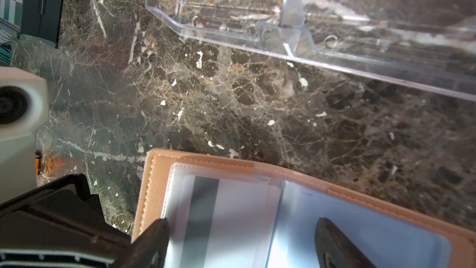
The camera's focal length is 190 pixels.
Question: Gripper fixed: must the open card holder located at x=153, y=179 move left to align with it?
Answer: No.

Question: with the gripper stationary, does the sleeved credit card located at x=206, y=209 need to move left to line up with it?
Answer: No.

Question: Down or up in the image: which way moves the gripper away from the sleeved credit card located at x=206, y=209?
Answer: down

